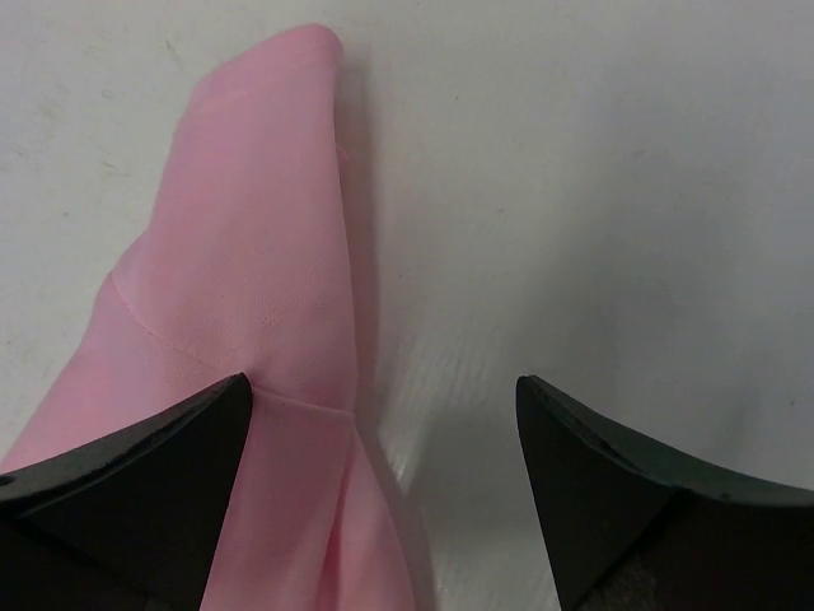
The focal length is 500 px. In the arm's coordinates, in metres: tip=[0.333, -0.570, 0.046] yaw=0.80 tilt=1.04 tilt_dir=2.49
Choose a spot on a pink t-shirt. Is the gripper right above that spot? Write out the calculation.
Pink t-shirt: at (242, 255)
Where the gripper would land: (403, 370)
Offset right in the image ≈ -0.048 m
Offset up in the image ≈ 0.036 m
Image right, in the arm's axes = (cos(yaw), sin(yaw)) = (cos(0.80), sin(0.80)) = (0.697, 0.717)
Image up, in the arm's axes = (-sin(yaw), cos(yaw)) = (-0.717, 0.697)
Move = offset right × image right + offset up × image up = -0.048 × (0.697, 0.717) + 0.036 × (-0.717, 0.697) = (-0.059, -0.009) m
Goal = tip + move = (0.333, -0.570) + (-0.059, -0.009) = (0.274, -0.579) m
Distance to move = √((-0.059)² + (-0.009)²) = 0.060 m
Lined up (within 0.02 m)? 0.060 ≥ 0.02, so no
